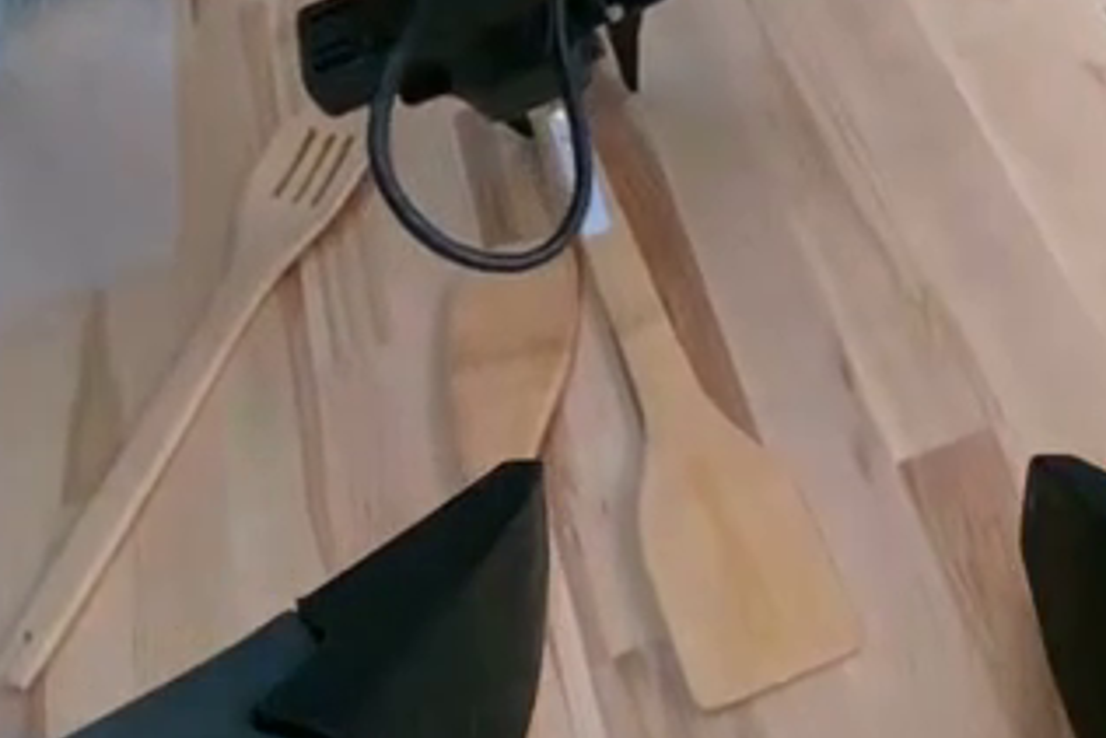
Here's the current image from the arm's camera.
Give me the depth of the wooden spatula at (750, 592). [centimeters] 41.4 centimetres.
